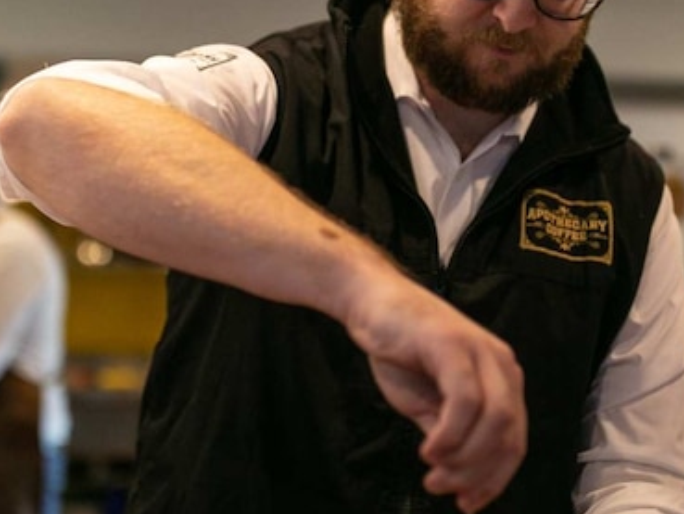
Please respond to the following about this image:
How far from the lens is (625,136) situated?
4.94 feet

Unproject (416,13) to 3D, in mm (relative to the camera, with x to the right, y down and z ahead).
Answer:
(73, -241, 1423)

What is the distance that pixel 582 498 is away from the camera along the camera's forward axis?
4.71 ft

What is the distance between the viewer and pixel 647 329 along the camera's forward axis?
4.83 feet

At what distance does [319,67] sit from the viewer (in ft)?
4.85

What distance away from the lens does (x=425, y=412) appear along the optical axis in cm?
96

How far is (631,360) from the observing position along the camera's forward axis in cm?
146

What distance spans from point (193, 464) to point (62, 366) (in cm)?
603

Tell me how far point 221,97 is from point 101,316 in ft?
21.4

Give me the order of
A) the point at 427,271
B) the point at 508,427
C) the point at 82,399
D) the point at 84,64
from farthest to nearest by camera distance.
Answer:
the point at 82,399
the point at 427,271
the point at 84,64
the point at 508,427

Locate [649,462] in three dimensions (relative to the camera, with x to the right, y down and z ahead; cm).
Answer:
(30, 20, 140)

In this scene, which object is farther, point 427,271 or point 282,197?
point 427,271

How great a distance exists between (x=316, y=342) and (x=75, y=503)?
217 inches

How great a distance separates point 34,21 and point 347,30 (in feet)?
13.4

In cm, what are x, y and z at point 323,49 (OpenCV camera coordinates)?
(-2, -22, 150)

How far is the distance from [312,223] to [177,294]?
0.48 m

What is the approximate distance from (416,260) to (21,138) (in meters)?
0.44

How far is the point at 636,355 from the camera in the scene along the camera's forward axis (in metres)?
1.46

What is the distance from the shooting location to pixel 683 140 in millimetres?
5997

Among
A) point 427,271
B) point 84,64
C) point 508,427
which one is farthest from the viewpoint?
point 427,271

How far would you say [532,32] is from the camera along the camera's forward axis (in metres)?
1.35

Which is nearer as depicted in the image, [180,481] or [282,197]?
[282,197]

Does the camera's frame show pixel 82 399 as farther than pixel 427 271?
Yes
